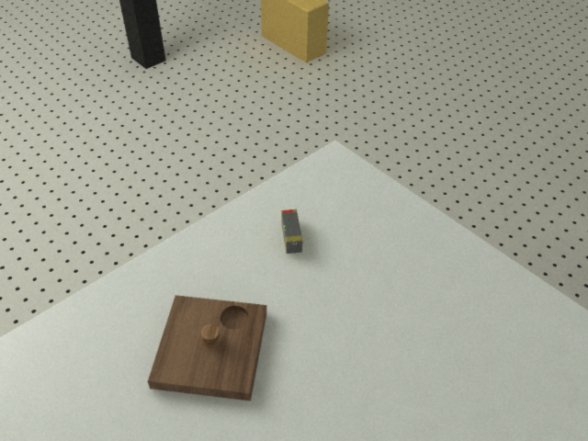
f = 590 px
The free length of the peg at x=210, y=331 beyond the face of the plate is 1.5 centimeters.
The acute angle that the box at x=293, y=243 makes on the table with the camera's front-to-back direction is 8°.
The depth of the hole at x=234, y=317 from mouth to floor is 0.8 centimeters.
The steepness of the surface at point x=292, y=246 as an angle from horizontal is 89°.
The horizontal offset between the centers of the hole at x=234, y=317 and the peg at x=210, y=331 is 3.5 centimeters.
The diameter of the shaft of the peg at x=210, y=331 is 1.8 centimeters.
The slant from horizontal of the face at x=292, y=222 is 0°.
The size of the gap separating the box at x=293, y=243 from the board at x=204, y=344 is 8.5 centimeters.
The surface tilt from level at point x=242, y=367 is 0°.
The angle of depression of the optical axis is 47°.
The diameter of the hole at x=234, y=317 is 3.0 centimeters.
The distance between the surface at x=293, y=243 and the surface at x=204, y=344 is 16.2 centimeters.
